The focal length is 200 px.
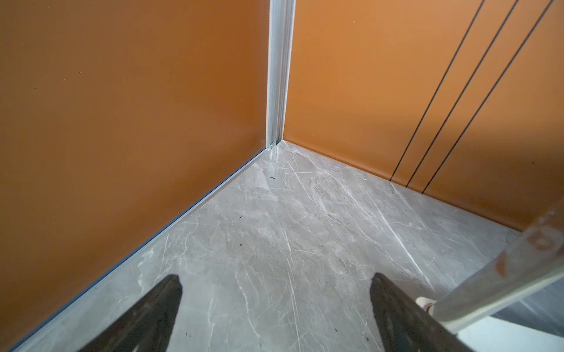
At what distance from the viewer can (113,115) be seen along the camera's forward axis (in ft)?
0.81

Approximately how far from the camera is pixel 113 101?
241mm

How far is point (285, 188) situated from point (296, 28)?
350 millimetres

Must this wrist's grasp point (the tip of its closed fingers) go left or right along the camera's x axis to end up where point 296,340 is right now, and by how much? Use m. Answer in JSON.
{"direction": "right", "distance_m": 0.027}

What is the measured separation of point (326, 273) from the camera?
0.30 m

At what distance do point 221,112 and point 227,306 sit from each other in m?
0.32

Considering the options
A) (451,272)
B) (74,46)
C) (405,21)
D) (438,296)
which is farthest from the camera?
(405,21)

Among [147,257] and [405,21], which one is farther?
[405,21]

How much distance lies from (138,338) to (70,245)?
0.946 feet

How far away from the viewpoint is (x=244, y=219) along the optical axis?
36.7cm

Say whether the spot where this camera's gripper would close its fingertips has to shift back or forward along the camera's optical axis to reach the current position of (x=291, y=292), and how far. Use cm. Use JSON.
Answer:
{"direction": "forward", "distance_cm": 18.4}

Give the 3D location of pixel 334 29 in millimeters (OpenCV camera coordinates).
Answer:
(127, -286, 423)

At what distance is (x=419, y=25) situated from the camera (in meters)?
0.35

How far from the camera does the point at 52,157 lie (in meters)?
0.21

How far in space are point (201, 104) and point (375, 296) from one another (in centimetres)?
35.5

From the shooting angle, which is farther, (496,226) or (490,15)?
(496,226)

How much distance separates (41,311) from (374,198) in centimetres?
54.9

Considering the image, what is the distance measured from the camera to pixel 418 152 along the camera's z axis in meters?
0.45

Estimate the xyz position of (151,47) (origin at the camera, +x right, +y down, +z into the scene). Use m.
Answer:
(-0.159, -0.150, 0.255)

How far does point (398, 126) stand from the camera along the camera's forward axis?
442 mm

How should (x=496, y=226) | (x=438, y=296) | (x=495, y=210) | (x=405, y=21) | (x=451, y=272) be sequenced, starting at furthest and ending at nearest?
(x=495, y=210), (x=496, y=226), (x=405, y=21), (x=451, y=272), (x=438, y=296)

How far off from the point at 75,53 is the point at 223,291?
1.007 feet

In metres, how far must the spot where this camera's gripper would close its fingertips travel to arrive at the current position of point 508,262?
0.19

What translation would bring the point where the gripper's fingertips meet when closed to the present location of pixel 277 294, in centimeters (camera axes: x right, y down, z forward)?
(0.4, 10.9, 18.2)

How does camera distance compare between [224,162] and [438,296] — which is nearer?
[438,296]

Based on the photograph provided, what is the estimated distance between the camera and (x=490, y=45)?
1.043 ft

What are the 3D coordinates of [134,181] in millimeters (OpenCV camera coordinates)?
(-211, 13, 296)
